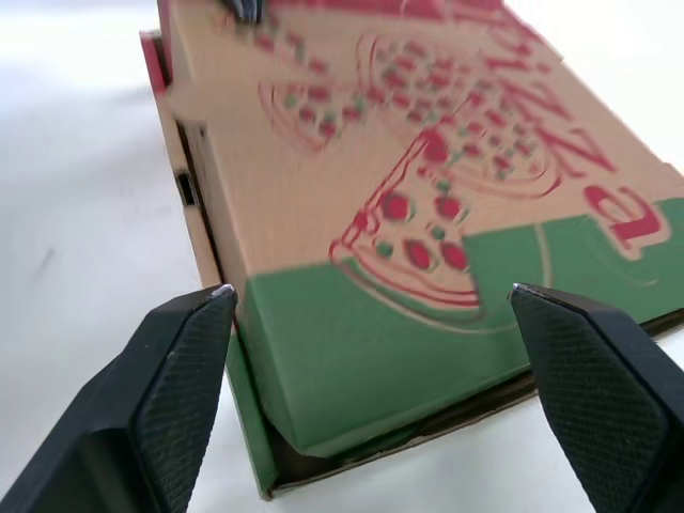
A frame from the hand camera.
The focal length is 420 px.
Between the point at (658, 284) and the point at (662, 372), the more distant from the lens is the point at (658, 284).
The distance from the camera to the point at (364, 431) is 10.3 cm.
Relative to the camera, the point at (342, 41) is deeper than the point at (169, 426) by 10.8 cm.
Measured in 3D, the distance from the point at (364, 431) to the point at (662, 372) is 6.4 cm.
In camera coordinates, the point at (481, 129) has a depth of 17.2 cm.
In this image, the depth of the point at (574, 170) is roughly 17.7 cm.
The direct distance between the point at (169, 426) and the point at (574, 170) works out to 18.0 cm.
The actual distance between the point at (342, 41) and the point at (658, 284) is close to 15.8 cm.
